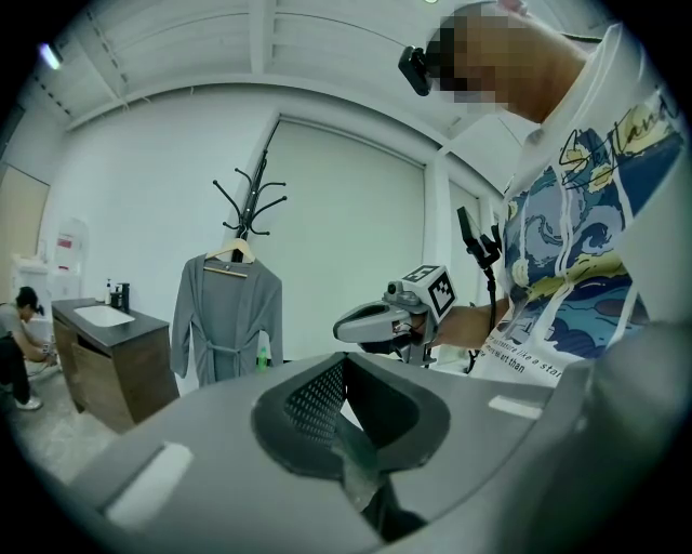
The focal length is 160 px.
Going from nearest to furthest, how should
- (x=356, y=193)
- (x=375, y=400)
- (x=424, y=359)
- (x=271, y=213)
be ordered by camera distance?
(x=375, y=400) → (x=424, y=359) → (x=271, y=213) → (x=356, y=193)

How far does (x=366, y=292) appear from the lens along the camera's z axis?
126.9cm

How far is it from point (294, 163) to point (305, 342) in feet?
4.55

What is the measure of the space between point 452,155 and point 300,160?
168.2cm

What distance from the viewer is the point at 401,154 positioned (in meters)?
1.44

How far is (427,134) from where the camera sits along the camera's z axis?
1.23m

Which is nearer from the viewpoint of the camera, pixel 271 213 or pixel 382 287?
pixel 271 213

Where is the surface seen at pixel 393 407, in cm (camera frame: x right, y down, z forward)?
(2.1, 6.1, 6.2)

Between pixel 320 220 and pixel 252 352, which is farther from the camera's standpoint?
pixel 320 220

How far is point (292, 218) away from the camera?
3.686ft

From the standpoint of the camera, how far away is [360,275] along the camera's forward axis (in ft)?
4.14

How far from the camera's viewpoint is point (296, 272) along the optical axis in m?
1.12

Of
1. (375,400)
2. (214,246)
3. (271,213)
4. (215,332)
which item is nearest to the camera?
(375,400)

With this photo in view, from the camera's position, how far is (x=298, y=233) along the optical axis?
3.718 feet

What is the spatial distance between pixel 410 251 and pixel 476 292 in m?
1.12

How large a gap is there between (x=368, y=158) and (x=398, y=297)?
1.56 meters

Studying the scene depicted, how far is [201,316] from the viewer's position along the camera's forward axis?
0.54 m

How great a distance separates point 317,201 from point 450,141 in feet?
4.90

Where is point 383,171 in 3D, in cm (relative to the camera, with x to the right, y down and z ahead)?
(34.4, -97.8, 137.5)

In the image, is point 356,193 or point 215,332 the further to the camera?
point 356,193

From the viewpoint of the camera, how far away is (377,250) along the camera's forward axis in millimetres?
1318

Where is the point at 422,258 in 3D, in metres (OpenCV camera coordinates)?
(0.711, -0.159, 1.457)

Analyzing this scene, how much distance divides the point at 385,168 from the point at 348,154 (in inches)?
14.76
